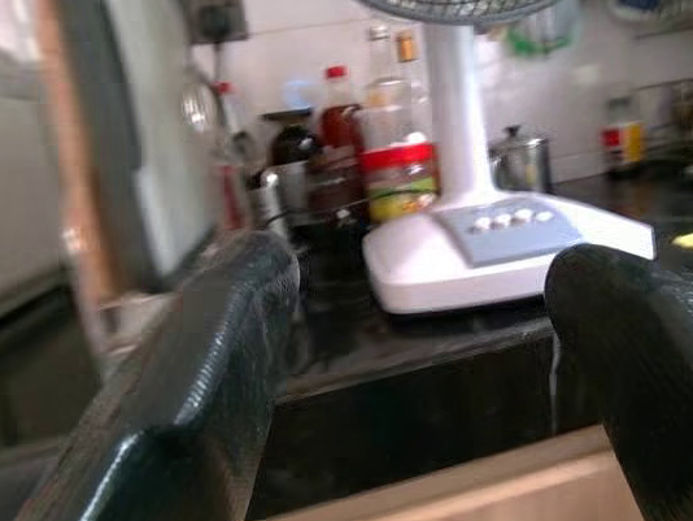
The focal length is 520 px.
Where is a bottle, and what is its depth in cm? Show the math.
Position in the image: (340, 131)
Endpoints: (336, 67), (341, 147)
Size in pixels = √((341 - 336)² + (147 - 67)²) = 80 px
True size ≈ 12.1 cm
Depth = focal length × true size / size in pixels = 520 × 12.1 / 80 = 78.7 cm
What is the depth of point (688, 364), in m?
0.062
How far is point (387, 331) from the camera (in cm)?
37.0
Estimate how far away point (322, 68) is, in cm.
85.4
